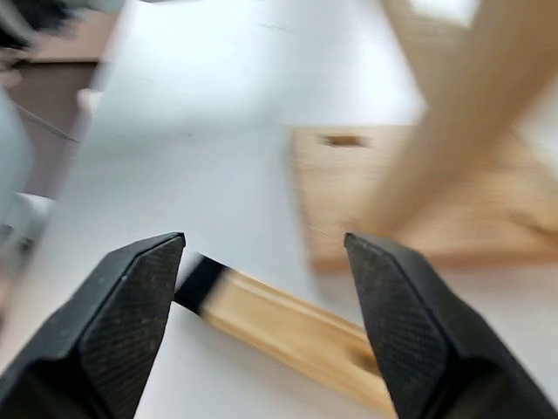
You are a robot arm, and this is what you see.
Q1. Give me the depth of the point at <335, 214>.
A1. 20.6 cm

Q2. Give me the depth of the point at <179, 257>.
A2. 9.9 cm

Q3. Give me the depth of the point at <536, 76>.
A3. 8.3 cm

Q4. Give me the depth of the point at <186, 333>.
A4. 17.8 cm

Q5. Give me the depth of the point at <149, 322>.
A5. 7.6 cm

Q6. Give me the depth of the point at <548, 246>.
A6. 19.3 cm

